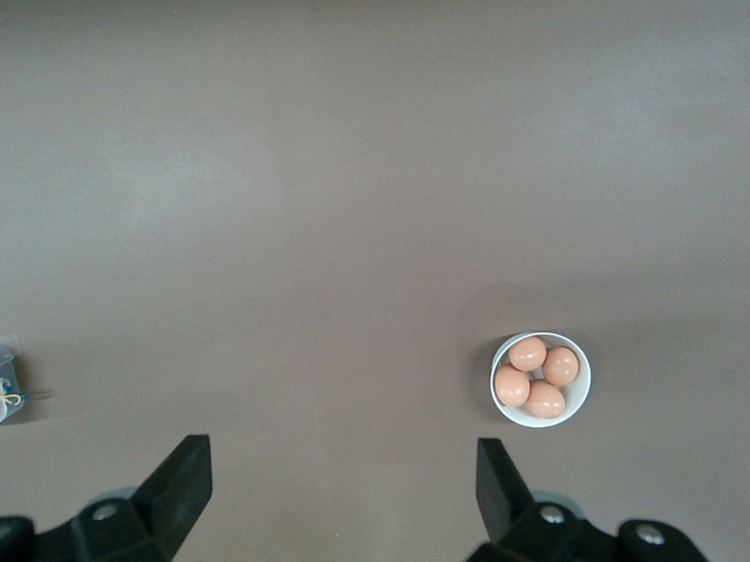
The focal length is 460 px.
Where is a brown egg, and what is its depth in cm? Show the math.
Location: (511, 383)
Endpoints: (512, 367), (512, 405)
Size in pixels = 405 - 367 = 38 px
Actual size ≈ 4.5 cm
Depth = focal length · actual size / size in pixels = 460 · 4.5 / 38 = 54.5 cm
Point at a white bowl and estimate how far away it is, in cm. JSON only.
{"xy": [577, 391], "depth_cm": 53.9}
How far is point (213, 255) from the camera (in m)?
0.56
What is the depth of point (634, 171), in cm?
53.5
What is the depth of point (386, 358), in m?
0.58
